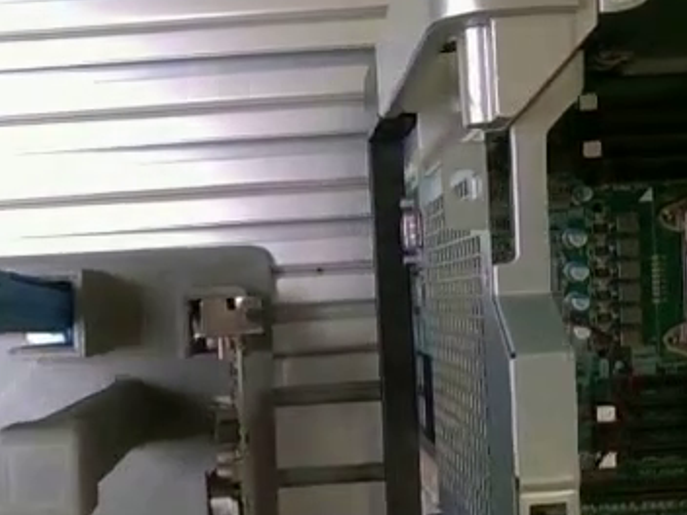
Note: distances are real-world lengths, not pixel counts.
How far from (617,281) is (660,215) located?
3.6cm

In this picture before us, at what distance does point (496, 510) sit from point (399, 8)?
16.2 centimetres

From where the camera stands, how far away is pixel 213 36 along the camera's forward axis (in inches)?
14.50

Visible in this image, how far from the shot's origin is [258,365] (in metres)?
0.358

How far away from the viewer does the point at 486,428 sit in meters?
0.226

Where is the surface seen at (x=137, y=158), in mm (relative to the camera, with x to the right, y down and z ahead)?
(-98, -46, 363)

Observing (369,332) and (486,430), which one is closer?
(486,430)

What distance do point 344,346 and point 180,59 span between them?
156 millimetres

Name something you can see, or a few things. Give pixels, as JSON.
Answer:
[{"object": "grey holder", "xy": [116, 449]}]

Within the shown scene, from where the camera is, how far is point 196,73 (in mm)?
367

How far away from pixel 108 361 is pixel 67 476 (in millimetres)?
142

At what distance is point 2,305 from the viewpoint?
23.7 centimetres

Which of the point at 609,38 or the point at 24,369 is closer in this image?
the point at 609,38

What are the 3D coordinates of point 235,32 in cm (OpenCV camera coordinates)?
(-5.1, -10.5, 36.9)

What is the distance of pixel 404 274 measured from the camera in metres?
0.350

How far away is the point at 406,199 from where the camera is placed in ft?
1.134

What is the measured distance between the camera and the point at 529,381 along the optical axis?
0.201 metres

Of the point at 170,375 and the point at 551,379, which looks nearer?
the point at 551,379
